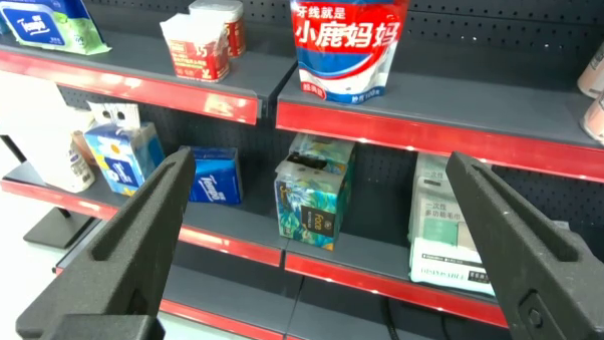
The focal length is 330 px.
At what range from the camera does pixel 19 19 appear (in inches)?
21.17

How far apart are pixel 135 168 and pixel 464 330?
39.03 inches

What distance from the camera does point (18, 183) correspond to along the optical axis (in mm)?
843

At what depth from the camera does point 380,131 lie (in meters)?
0.453

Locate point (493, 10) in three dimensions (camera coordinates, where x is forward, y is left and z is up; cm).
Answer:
(57.7, -33.3, 27.8)

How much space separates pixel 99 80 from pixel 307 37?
0.352 m

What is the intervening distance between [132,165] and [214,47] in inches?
15.97

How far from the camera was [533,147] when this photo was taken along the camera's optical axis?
16.40 inches

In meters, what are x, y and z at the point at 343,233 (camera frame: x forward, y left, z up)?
(0.764, -0.097, -0.148)

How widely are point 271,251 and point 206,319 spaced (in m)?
0.392

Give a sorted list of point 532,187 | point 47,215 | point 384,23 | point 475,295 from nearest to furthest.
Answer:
point 384,23, point 475,295, point 532,187, point 47,215

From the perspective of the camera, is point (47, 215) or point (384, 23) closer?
point (384, 23)

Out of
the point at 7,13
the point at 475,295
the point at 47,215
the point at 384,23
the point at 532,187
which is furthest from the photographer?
the point at 47,215

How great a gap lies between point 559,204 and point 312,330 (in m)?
0.715

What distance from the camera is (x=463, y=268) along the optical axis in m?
0.661

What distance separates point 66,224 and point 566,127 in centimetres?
156.6

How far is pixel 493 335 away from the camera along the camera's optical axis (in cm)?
94.0

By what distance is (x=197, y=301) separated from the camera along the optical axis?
0.955 m

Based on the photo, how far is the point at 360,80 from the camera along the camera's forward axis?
448 mm

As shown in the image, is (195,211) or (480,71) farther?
(195,211)

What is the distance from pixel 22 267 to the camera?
1.163 metres

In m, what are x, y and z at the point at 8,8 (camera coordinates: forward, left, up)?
(0.529, 0.475, 0.262)

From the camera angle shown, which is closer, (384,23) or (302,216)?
(384,23)
